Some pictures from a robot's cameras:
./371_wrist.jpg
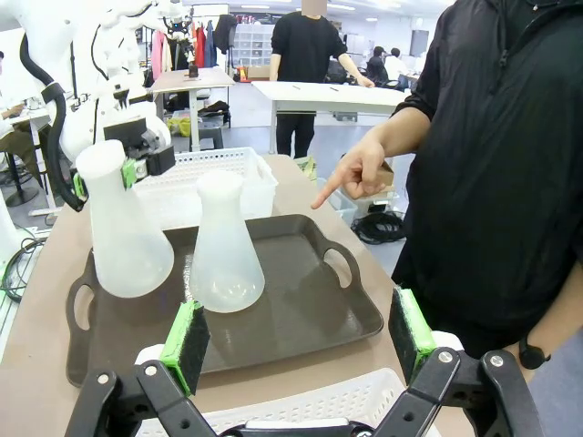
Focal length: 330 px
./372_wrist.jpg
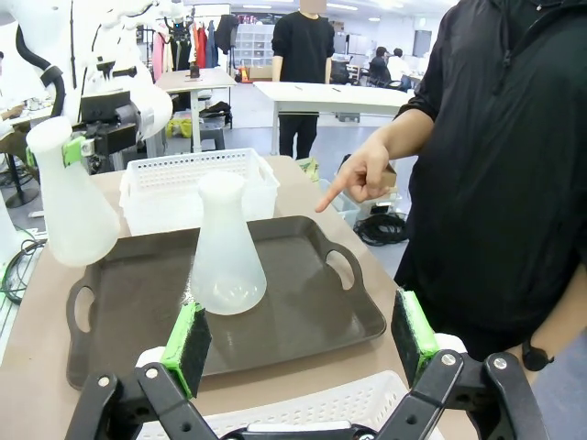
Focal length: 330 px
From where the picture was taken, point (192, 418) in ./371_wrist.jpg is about 7.6 cm away.
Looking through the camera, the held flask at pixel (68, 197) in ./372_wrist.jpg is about 34.7 cm away.
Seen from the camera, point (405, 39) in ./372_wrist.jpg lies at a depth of 561.4 cm.
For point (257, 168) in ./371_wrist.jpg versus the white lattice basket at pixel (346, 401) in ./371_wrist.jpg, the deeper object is point (257, 168) in ./371_wrist.jpg.
